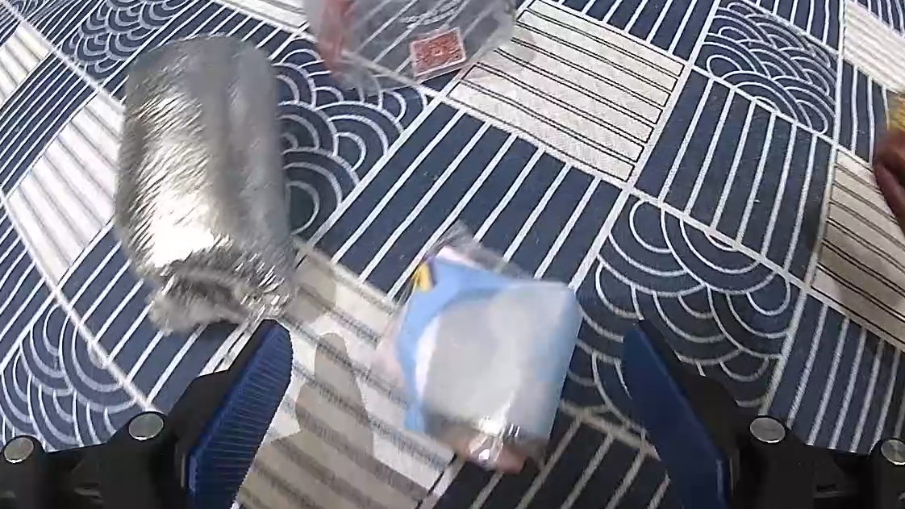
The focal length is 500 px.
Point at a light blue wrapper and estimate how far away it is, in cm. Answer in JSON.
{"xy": [483, 369], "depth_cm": 10.4}
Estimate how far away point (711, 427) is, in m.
0.07
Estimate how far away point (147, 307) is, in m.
0.14
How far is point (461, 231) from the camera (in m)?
0.15
